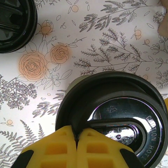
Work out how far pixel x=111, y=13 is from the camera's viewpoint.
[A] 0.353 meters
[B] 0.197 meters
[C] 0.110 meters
[B]

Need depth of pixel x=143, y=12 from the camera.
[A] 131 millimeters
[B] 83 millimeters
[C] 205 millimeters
[C]

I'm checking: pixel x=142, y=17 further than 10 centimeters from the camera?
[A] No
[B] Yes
[B]

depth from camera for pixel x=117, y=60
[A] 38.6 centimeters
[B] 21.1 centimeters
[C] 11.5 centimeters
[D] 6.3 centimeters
[B]

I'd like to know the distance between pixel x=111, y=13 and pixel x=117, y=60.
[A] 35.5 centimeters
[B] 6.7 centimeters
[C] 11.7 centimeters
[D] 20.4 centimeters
[B]

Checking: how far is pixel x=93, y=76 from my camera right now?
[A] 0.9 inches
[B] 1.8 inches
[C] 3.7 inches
[C]

